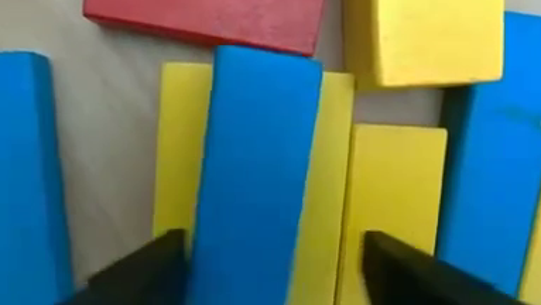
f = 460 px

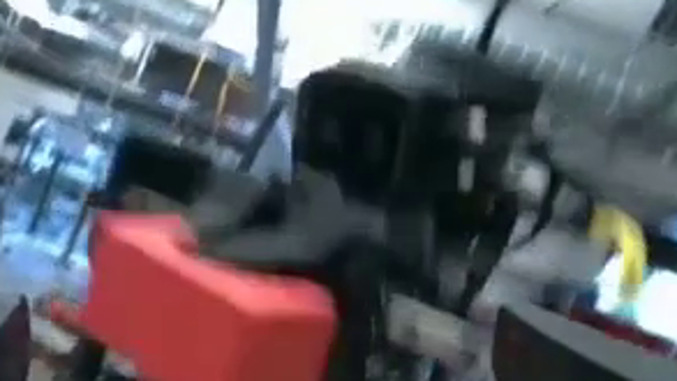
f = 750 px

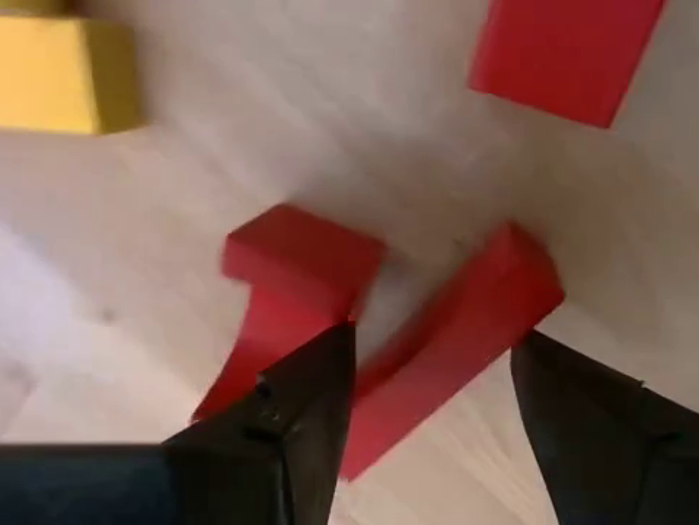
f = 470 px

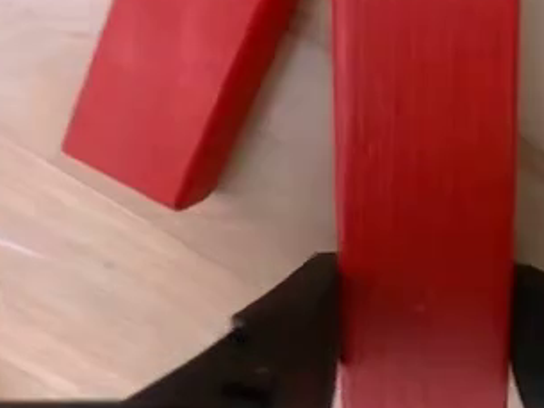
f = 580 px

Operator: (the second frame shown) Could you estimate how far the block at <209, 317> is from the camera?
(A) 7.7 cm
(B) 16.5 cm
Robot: (B)
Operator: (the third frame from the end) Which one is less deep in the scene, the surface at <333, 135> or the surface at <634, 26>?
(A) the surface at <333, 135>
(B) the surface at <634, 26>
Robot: (A)
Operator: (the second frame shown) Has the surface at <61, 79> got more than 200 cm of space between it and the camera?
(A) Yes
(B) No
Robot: (A)
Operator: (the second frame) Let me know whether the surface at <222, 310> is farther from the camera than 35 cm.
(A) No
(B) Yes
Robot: (A)
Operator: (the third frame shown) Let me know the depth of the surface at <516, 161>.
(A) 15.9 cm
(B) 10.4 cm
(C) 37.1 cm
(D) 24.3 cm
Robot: (B)
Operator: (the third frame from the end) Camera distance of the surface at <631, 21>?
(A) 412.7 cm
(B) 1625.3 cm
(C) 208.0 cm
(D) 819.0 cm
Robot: (A)
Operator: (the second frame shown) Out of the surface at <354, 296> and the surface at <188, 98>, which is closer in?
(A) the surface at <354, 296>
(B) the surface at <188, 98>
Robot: (A)
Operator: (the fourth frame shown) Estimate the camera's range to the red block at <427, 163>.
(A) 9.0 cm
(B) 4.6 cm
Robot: (A)
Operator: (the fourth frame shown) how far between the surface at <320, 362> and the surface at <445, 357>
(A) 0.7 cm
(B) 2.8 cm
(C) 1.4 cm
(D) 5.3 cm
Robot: (B)
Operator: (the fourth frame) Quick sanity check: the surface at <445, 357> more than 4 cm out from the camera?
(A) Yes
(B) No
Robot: (A)
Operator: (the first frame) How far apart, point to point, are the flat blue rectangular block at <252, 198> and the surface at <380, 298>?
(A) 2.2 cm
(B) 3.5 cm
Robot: (B)
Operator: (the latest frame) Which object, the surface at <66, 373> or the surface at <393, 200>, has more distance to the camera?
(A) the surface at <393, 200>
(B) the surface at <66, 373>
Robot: (B)
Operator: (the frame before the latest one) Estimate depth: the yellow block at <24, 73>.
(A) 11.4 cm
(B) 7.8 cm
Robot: (A)
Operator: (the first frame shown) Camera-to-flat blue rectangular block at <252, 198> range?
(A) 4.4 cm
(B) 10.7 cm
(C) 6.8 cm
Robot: (B)
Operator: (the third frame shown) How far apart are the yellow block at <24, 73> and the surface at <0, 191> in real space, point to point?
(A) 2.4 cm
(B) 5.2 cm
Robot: (B)
